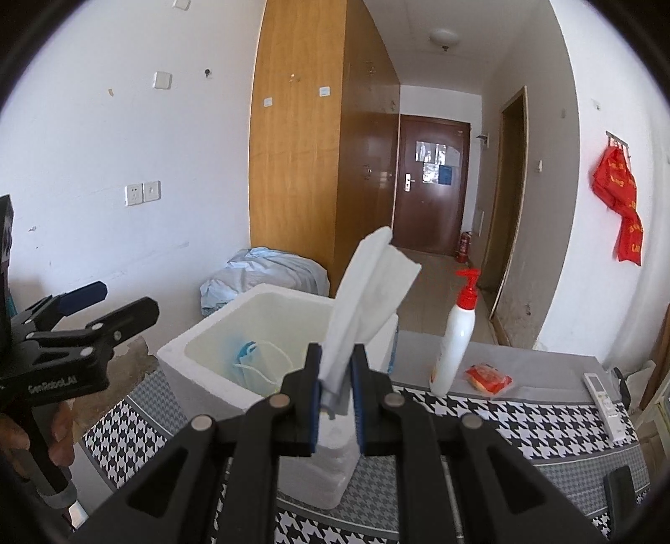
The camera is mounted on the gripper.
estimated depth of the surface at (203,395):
0.162 metres
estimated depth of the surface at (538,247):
1.224 metres
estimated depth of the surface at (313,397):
0.080 metres
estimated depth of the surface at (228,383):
0.164 metres
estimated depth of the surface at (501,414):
0.300 metres
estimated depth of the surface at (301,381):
0.088 metres
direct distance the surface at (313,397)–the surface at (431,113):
3.980 metres
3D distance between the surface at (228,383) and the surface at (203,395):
0.026 metres
